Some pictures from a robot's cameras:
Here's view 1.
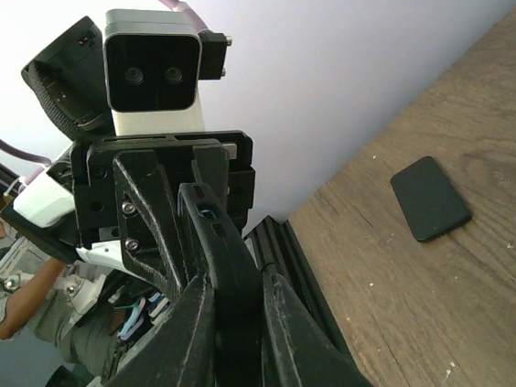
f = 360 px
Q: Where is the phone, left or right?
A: Right
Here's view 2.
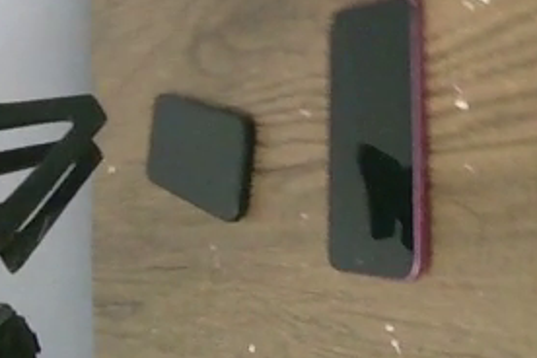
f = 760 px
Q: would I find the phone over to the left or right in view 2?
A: Right
